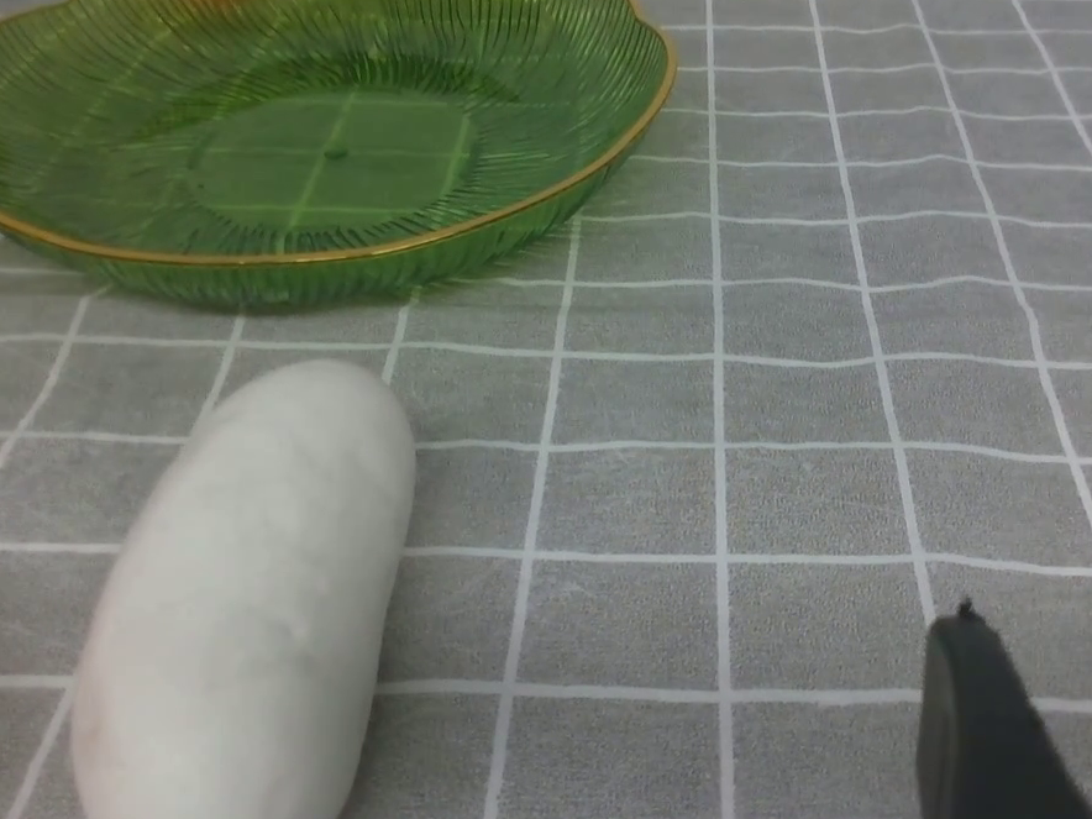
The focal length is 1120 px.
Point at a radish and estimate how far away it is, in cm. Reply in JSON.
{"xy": [226, 676], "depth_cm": 19.4}
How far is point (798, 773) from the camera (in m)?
0.23
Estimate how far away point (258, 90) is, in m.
0.44
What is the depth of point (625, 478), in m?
0.29
